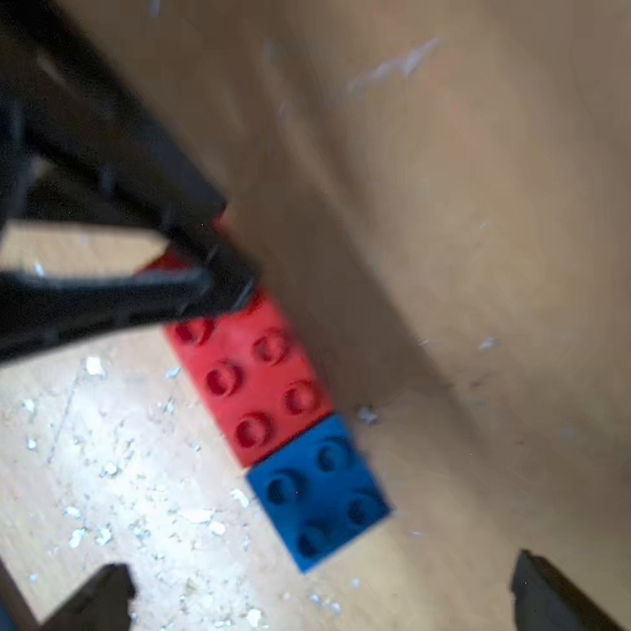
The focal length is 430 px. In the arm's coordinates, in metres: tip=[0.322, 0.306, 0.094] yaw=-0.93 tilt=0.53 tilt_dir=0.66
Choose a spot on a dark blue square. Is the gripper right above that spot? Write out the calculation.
Dark blue square: at (315, 487)
Where the gripper would land: (312, 541)
Gap right in the image ≈ 0.000 m
Gap up in the image ≈ 0.014 m
Image right, in the arm's axes = (cos(yaw), sin(yaw)) = (cos(-0.93), sin(-0.93)) = (0.598, -0.802)
Image up, in the arm's axes = (-sin(yaw), cos(yaw)) = (0.802, 0.598)
Move = gap right * image right + gap up * image up = 0.000 * (0.598, -0.802) + 0.014 * (0.802, 0.598) = (0.011, 0.008) m
Target = tip + move = (0.322, 0.306) + (0.011, 0.008) = (0.333, 0.314) m
Distance to move = sqrt(0.011^2 + 0.008^2) = 0.014 m
Lined up (within 0.02 m)? 0.014 < 0.02, so yes
